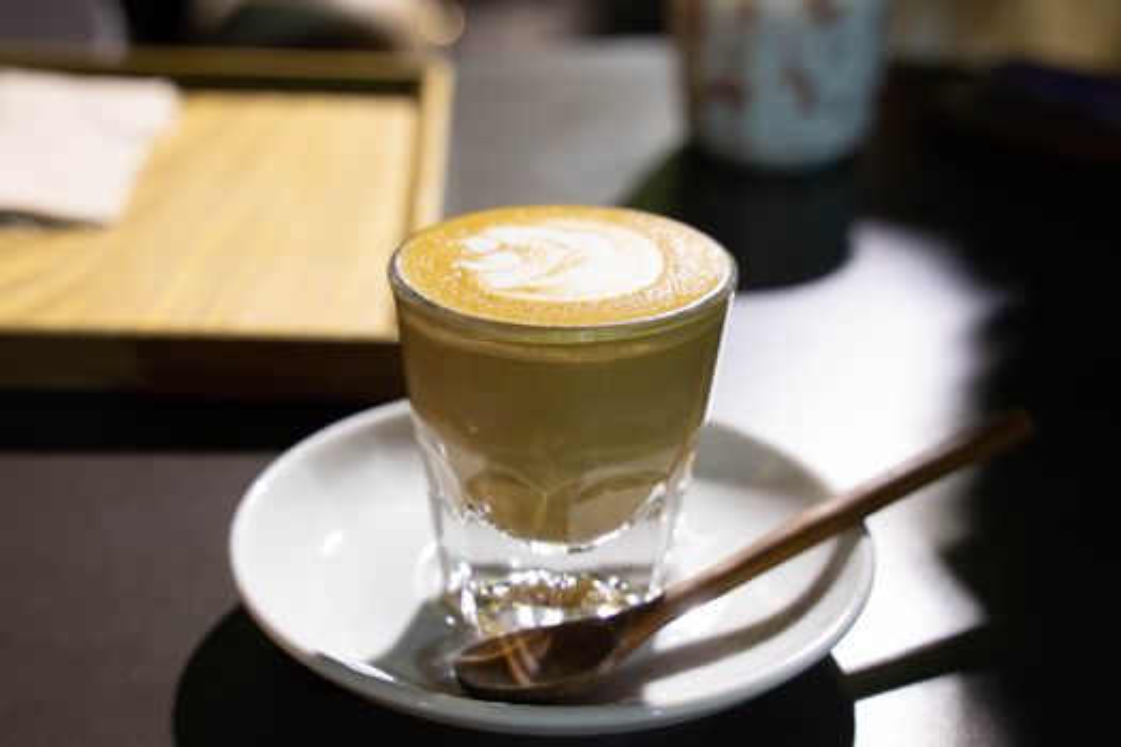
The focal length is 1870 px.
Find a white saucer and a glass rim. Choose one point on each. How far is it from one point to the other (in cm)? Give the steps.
White saucer: pixel (404, 639), depth ≈ 43.1 cm
Glass rim: pixel (560, 331), depth ≈ 40.6 cm
Offset in the image plane ≈ 7.9 cm
Depth offset = 43.1 − 40.6 = 2.5 cm
Straight-line distance = √(offset in the image plane² + depth offset²) = √(7.9² + 2.5²) = 8.3 cm
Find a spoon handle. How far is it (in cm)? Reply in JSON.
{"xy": [829, 521], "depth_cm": 44.2}
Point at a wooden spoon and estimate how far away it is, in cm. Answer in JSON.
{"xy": [637, 624], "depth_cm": 42.3}
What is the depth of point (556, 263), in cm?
44.4
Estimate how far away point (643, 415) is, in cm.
42.7
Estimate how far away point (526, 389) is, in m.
0.417
